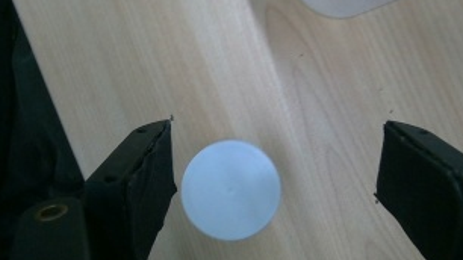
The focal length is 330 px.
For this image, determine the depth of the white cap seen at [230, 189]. 0.131 meters
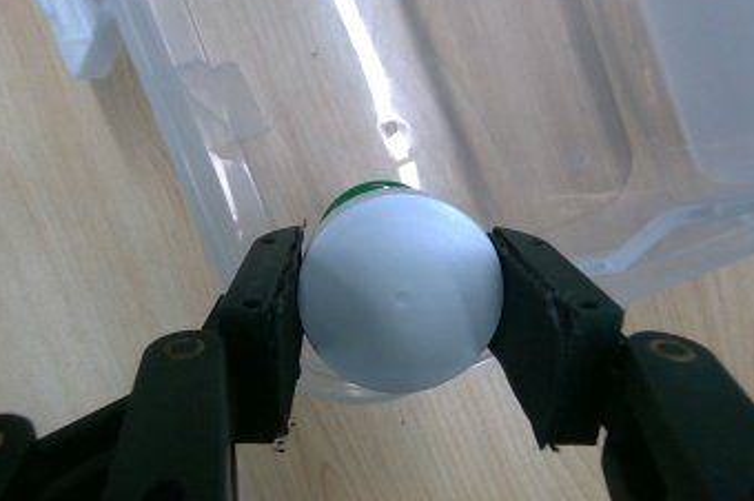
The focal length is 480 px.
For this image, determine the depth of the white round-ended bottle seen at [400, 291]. 0.088 meters
